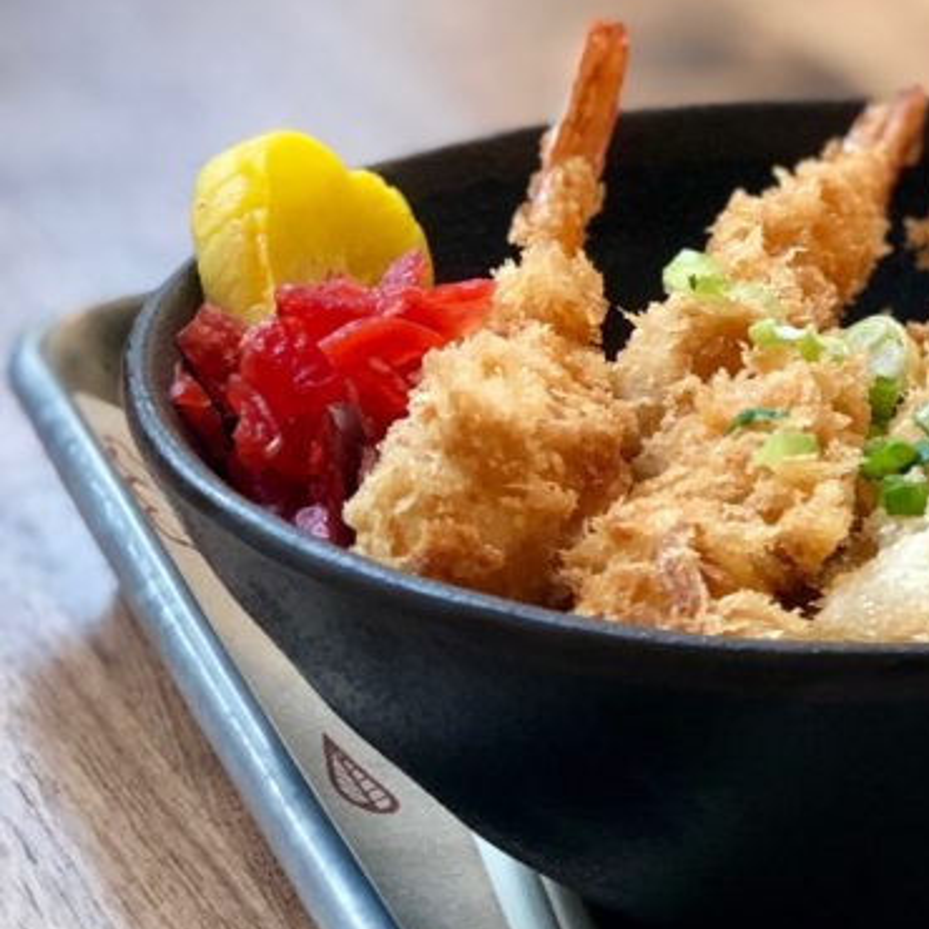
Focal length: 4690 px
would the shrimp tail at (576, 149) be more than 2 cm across No
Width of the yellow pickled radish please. Roughly 2.9 cm.
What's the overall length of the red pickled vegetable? Looks like 4.1 cm.
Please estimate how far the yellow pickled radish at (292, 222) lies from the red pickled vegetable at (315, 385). ~4.9 cm
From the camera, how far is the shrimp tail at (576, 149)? I'd say 63.4 cm.
